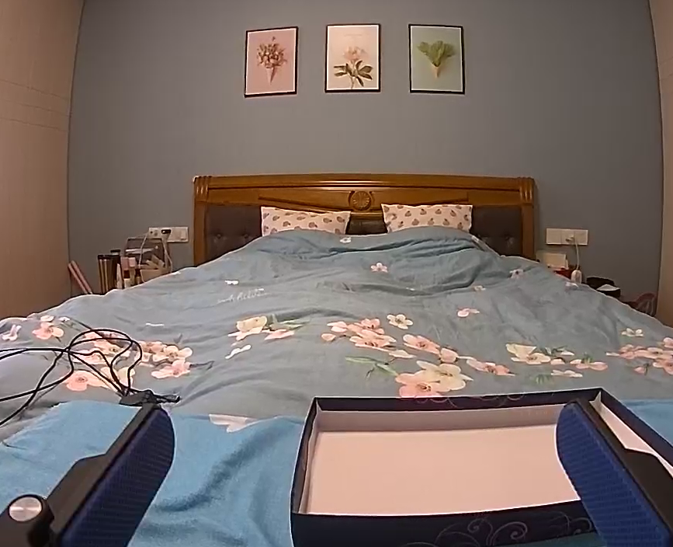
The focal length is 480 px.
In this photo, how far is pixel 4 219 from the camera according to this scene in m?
2.09

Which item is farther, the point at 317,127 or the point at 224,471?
the point at 317,127

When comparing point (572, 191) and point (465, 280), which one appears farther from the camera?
point (572, 191)

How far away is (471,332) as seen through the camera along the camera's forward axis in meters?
1.10

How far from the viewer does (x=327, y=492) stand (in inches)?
13.24

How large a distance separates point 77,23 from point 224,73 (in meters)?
1.18

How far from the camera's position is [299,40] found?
240.2 cm

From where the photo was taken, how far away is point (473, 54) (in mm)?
2315

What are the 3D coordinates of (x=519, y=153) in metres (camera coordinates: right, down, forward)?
(0.970, -0.641, 2.362)

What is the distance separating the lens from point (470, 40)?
2306 millimetres

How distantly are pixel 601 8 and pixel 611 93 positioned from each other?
1.803ft

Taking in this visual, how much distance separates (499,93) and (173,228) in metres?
1.95

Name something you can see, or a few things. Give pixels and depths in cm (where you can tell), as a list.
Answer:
- black cable [41, 377]
- flowered duvet [398, 315]
- shallow navy box [437, 528]: 26.0 cm

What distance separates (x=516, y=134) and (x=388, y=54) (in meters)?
0.81

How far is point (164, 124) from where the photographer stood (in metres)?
2.54

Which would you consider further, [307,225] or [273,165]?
[273,165]

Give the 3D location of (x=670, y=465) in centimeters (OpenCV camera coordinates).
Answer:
(26.5, 15.6, 29.2)

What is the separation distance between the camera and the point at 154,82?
8.242 feet
